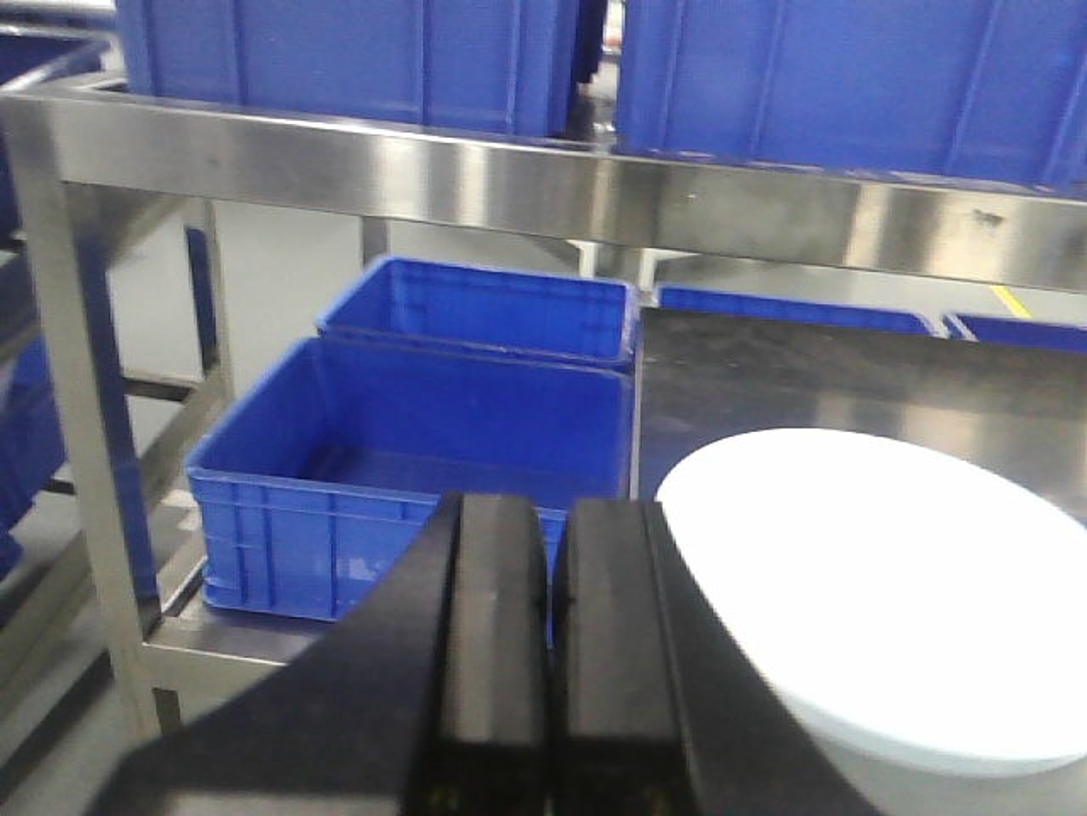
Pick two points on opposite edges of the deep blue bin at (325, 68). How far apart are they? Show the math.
Real size ≈ 32.1 cm
Endpoints: (128, 68), (571, 68)
Size in pixels = 571 - 128 = 443 px
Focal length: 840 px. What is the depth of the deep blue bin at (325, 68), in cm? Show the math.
Distance = focal length * real size / size in pixels = 840 * 32.1 / 443 = 60.9 cm
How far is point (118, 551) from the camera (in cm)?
77.7
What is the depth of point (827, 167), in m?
0.569
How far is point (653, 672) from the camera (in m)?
0.080
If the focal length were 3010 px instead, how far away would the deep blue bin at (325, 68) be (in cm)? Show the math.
Distance = focal length * real size / size in pixels = 3010 * 32.1 / 443 = 218.1 cm
